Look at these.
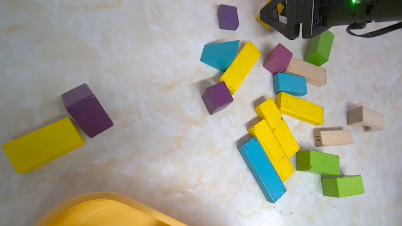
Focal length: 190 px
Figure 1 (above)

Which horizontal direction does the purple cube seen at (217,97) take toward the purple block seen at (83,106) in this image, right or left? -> Left
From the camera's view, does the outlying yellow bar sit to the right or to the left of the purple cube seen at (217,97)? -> Left
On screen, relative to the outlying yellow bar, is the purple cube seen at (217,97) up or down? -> Up
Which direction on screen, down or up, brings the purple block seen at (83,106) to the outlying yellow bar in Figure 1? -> Down
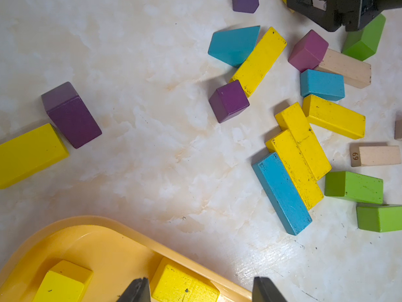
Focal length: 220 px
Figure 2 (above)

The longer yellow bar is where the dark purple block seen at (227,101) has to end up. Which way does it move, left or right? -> Right
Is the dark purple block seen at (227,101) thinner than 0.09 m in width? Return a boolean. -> True
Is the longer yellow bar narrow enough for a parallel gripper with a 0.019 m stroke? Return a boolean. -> False
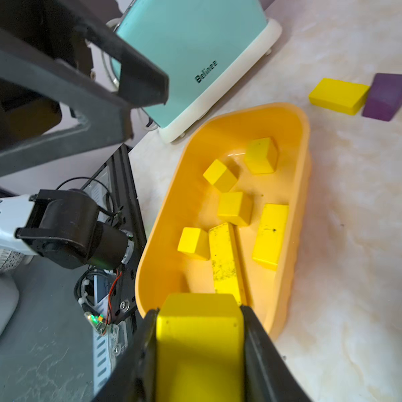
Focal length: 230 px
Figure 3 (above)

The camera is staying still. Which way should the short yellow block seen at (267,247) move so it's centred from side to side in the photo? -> Left
